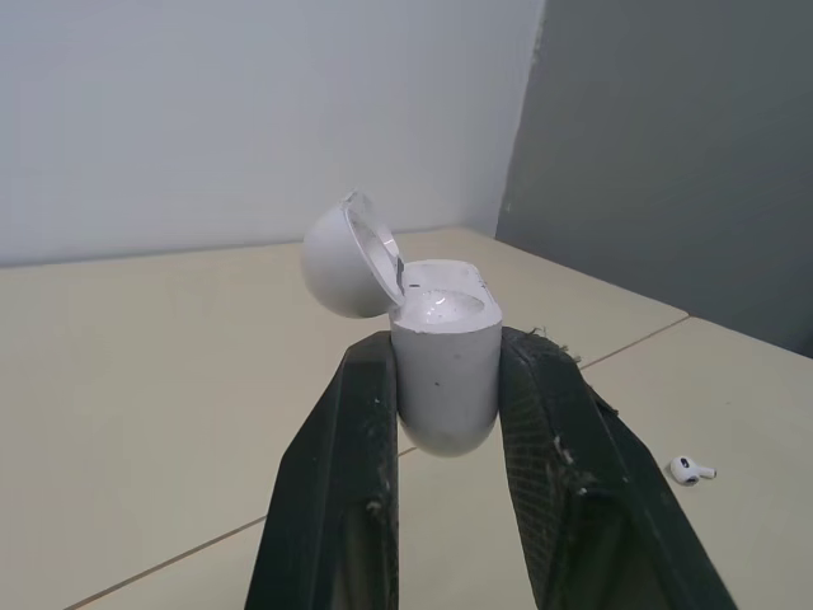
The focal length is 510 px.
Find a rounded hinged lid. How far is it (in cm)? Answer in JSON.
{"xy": [351, 259], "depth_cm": 8.3}
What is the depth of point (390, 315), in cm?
8.8
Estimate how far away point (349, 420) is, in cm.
6.8
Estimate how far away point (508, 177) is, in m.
0.906
